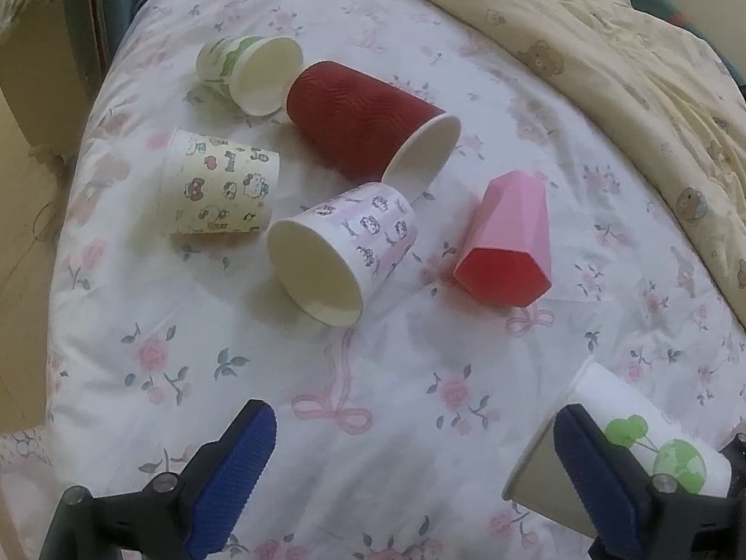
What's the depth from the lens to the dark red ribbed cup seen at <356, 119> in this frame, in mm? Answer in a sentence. The z-distance from the camera to the dark red ribbed cup seen at <356, 119> is 220 millimetres.
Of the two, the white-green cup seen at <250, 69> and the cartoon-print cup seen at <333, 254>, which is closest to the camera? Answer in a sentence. In this photo, of the white-green cup seen at <250, 69> and the cartoon-print cup seen at <333, 254>, the one closer to the camera is the cartoon-print cup.
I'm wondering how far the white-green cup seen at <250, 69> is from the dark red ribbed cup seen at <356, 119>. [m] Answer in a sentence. From the dark red ribbed cup seen at <356, 119> to the white-green cup seen at <250, 69> it is 0.106 metres.
